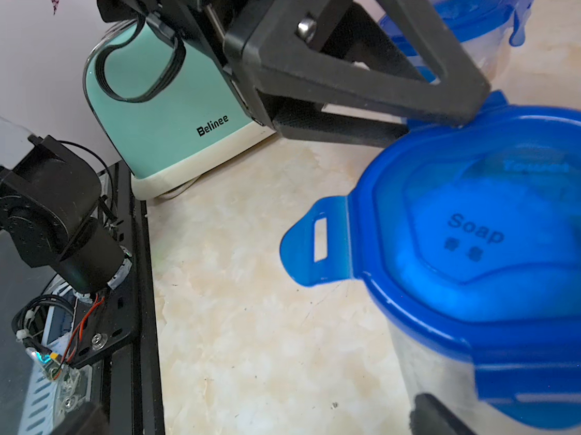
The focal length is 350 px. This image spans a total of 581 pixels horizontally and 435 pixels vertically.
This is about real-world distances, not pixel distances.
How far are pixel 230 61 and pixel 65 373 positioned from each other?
0.315 metres

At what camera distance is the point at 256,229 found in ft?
1.222

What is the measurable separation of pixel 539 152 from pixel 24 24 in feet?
2.166

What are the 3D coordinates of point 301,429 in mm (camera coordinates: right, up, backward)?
(6, -125, -221)

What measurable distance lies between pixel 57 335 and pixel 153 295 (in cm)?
11.5

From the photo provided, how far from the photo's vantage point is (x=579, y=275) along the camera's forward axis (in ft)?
0.313

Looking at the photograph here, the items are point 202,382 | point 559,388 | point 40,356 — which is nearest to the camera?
point 559,388

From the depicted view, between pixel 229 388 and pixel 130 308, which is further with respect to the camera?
pixel 130 308

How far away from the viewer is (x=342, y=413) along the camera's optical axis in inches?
8.72

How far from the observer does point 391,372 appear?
0.231m

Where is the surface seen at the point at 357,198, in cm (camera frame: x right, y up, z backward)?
(2.3, 0.6, -12.6)

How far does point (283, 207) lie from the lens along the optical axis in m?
0.384

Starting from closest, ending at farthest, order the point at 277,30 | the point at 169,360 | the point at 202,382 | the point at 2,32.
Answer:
the point at 277,30 < the point at 202,382 < the point at 169,360 < the point at 2,32

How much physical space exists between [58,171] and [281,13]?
27.1 centimetres

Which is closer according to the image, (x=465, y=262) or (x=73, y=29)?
(x=465, y=262)

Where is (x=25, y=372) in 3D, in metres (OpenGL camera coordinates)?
(-0.268, -0.146, -0.325)

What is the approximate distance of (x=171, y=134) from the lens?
1.438 ft

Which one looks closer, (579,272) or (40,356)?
(579,272)

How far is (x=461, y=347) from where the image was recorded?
93mm

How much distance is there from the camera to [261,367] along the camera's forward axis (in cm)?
25.9

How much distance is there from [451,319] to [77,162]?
1.103 feet

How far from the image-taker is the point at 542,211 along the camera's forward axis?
10.5 cm

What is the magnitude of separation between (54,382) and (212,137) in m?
0.310
